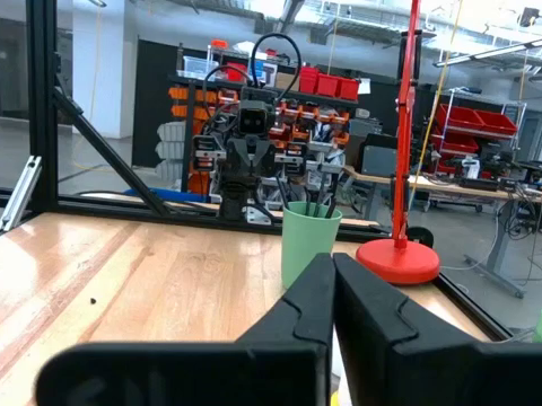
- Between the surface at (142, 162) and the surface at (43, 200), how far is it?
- 340.0 cm
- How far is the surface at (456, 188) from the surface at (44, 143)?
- 228.5 cm
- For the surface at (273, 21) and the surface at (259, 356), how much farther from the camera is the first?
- 473.9 cm
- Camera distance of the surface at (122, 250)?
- 60.9 cm
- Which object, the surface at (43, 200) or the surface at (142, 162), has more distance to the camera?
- the surface at (142, 162)
